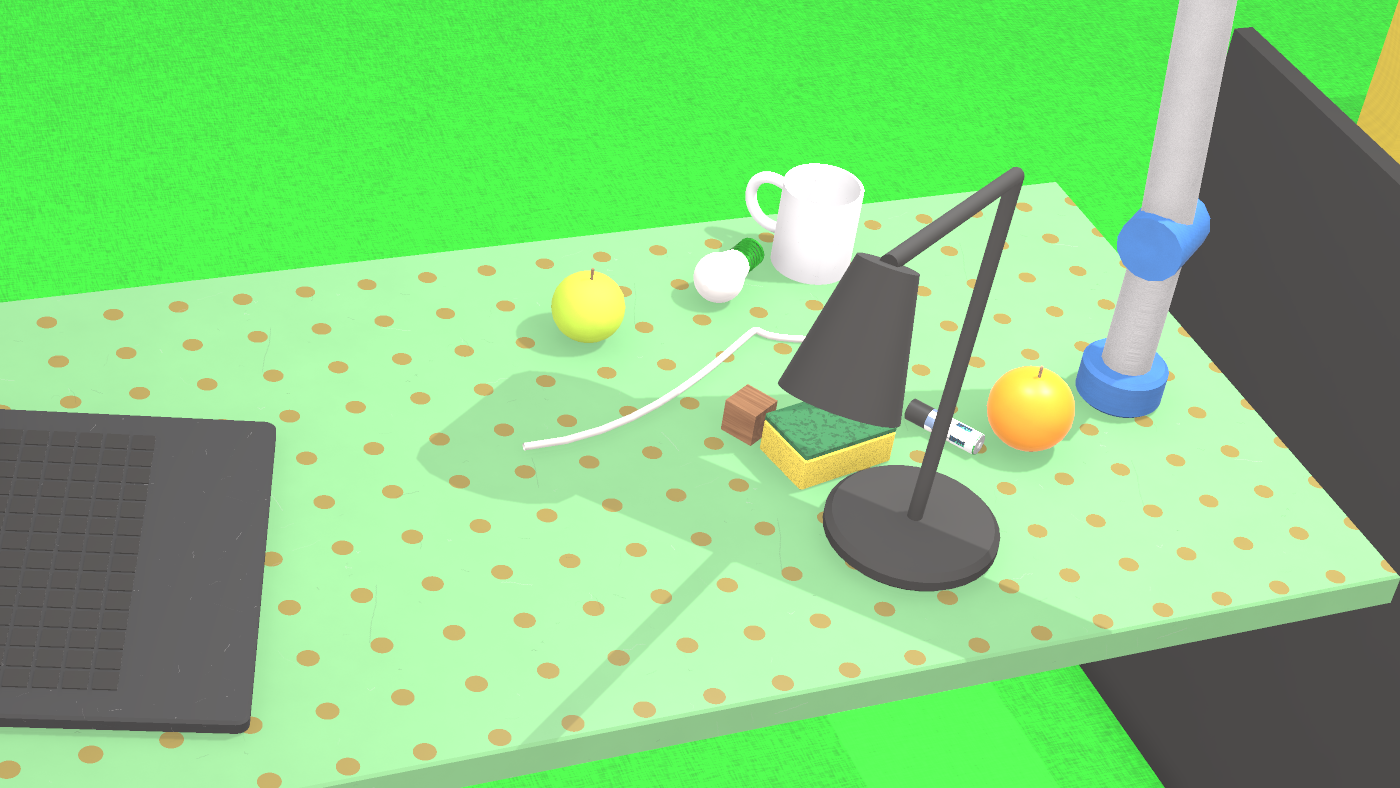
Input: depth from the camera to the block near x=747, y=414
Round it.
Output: 1.9 m.
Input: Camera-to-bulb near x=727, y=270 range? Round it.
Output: I'd estimate 2.0 m.
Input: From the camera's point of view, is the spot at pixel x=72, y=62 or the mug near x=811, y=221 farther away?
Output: That's the spot at pixel x=72, y=62.
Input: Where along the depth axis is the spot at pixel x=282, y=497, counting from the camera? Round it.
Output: Its depth is about 1.8 m.
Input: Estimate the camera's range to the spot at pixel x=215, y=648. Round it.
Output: Looks like 1.6 m.
